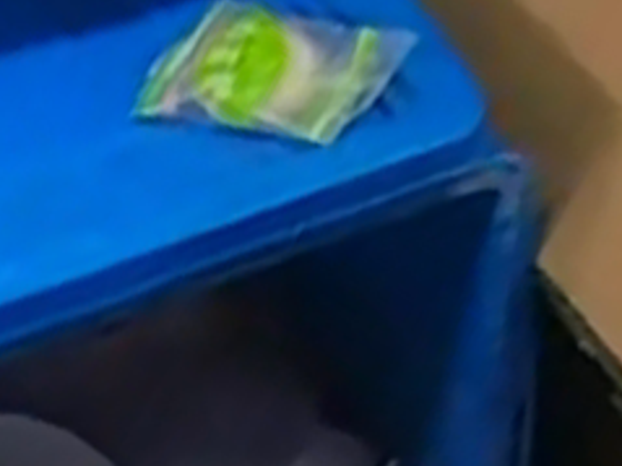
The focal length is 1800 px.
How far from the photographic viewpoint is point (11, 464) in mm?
907

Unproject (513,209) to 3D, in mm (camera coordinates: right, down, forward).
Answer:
(85, -10, 757)

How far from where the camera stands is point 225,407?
953 millimetres

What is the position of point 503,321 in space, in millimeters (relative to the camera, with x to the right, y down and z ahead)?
(87, 40, 811)

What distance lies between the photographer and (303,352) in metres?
0.931

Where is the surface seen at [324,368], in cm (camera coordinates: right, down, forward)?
(0.7, 7.0, 93.2)

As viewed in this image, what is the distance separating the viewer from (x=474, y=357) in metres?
0.830

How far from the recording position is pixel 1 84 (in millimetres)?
797

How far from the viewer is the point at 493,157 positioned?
0.733 metres

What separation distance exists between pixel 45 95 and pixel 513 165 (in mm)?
207

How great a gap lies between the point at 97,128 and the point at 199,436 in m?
0.258

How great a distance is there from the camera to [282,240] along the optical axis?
70.9 centimetres

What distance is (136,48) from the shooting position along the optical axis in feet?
2.612

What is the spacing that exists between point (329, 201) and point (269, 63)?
7.0cm

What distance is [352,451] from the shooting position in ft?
3.138

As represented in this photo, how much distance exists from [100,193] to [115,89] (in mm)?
71
